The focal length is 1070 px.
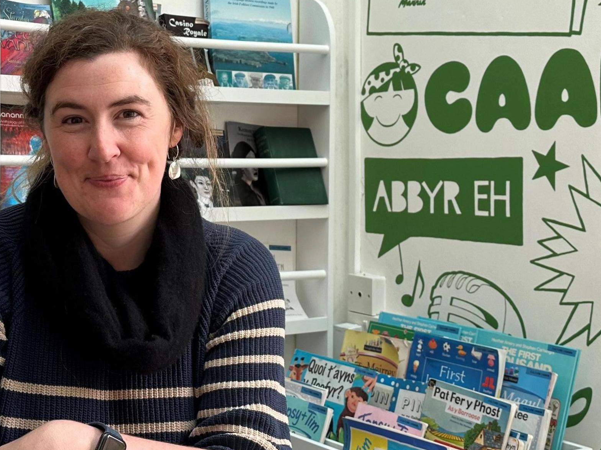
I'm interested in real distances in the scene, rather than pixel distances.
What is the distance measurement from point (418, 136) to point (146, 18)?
1246mm

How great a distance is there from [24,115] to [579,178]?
1191mm

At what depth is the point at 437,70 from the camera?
2.66 metres

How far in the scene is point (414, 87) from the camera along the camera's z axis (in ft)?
8.95

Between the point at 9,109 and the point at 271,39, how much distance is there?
73cm

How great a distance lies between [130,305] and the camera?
59.7 inches

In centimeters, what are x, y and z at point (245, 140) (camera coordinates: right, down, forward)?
(-14, -22, 278)

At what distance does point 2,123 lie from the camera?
2.36 meters

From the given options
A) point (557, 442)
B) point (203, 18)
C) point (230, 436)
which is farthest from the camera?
point (203, 18)

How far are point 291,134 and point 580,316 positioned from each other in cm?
90

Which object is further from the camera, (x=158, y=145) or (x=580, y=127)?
(x=580, y=127)

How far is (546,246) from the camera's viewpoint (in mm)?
2423

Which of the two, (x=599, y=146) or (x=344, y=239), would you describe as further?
(x=344, y=239)

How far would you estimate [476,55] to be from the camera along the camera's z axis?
255 cm

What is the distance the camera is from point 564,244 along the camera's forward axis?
2382mm

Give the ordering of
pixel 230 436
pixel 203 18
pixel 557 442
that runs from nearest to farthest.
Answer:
pixel 230 436 < pixel 557 442 < pixel 203 18

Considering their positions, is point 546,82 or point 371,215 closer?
point 546,82

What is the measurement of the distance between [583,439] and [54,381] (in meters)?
1.32

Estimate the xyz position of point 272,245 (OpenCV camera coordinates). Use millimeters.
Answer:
(-75, 55, 2907)

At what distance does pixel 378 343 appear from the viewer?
2582 millimetres

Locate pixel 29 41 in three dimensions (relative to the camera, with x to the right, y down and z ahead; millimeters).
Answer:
(-615, -417, 2396)

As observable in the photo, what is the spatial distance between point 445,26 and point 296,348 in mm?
928

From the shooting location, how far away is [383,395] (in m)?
2.40
